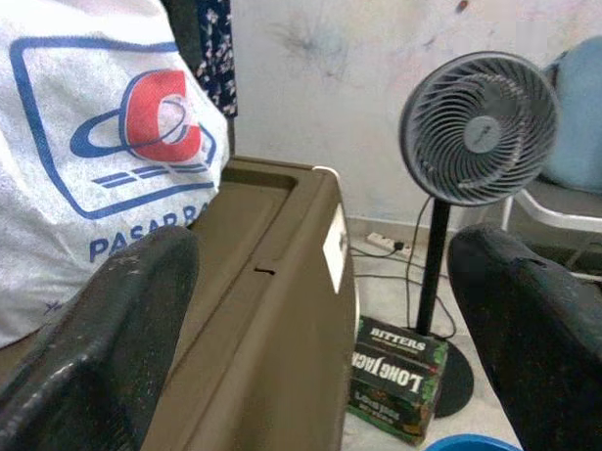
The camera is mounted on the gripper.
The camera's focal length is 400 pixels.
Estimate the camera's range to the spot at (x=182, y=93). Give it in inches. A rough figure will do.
10 in
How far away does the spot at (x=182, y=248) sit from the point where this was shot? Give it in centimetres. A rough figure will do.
9 cm
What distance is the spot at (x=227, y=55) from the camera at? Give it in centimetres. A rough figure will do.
113 cm
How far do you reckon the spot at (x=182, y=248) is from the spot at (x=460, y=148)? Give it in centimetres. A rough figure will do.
68 cm
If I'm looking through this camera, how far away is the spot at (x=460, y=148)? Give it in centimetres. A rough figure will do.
68 cm
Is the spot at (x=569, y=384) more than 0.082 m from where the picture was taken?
no
